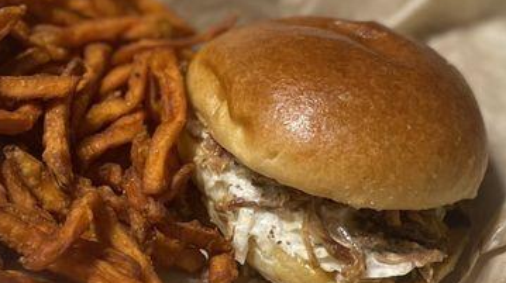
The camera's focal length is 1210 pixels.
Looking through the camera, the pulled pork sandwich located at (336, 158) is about 15.7 inches away.
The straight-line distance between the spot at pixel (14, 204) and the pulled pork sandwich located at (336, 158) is 4.2 inches.
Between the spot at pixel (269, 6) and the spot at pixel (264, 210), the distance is 5.6 inches.
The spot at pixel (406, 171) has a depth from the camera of 15.8 inches.
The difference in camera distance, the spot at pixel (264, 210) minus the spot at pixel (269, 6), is -4.7 inches.
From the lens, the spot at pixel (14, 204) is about 15.4 inches away.
